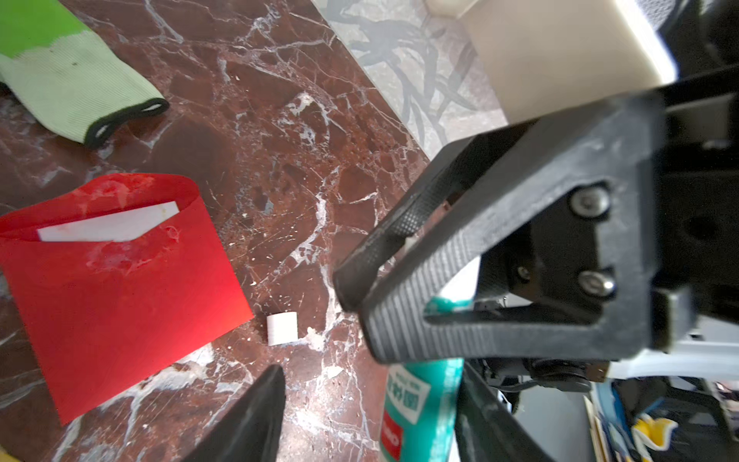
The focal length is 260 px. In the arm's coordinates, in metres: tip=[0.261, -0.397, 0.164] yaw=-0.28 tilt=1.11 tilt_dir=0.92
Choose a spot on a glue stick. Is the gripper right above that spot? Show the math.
Glue stick: pixel (420, 404)
Spot straight below the gripper: (367, 376)
Offset right in the picture ~ 0.003 m
Offset up in the picture ~ -0.007 m
Picture right, in the arm's axes = (cos(yaw), sin(yaw)) = (cos(-0.28), sin(-0.28)) = (0.961, -0.276)
Picture up, in the arm's axes = (-sin(yaw), cos(yaw)) = (0.276, 0.961)
Move = offset right * picture right + offset up * picture up = 0.003 * (0.961, -0.276) + (-0.007) * (0.276, 0.961) = (0.001, -0.008) m
Target = tip + move = (0.261, -0.397) + (0.001, -0.008) = (0.262, -0.405) m
Distance to move = sqrt(0.001**2 + (-0.008)**2) = 0.008 m
Lined up (within 0.02 m)? 0.008 < 0.02, so yes
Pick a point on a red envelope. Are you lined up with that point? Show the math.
Red envelope: pixel (119, 287)
Spot straight below the gripper: (367, 376)
Offset right in the picture ~ -0.099 m
Offset up in the picture ~ 0.051 m
Picture right, in the arm's axes = (cos(yaw), sin(yaw)) = (cos(-0.28), sin(-0.28)) = (0.961, -0.276)
Picture up, in the arm's axes = (-sin(yaw), cos(yaw)) = (0.276, 0.961)
Move = offset right * picture right + offset up * picture up = -0.099 * (0.961, -0.276) + 0.051 * (0.276, 0.961) = (-0.081, 0.076) m
Target = tip + move = (0.261, -0.397) + (-0.081, 0.076) = (0.180, -0.321) m
Distance to move = sqrt((-0.081)**2 + 0.076**2) = 0.111 m
Lined up (within 0.02 m)? 0.111 >= 0.02, so no
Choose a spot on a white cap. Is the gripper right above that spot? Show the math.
White cap: pixel (281, 328)
Spot straight below the gripper: (367, 376)
Offset right in the picture ~ 0.010 m (as if seen from straight overhead; perspective puts the point's pixel left of the landing spot)
Offset up in the picture ~ 0.036 m
Picture right, in the arm's axes = (cos(yaw), sin(yaw)) = (cos(-0.28), sin(-0.28)) = (0.961, -0.276)
Picture up, in the arm's axes = (-sin(yaw), cos(yaw)) = (0.276, 0.961)
Move = offset right * picture right + offset up * picture up = 0.010 * (0.961, -0.276) + 0.036 * (0.276, 0.961) = (0.020, 0.032) m
Target = tip + move = (0.261, -0.397) + (0.020, 0.032) = (0.281, -0.365) m
Distance to move = sqrt(0.020**2 + 0.032**2) = 0.038 m
Lined up (within 0.02 m)? 0.038 >= 0.02, so no
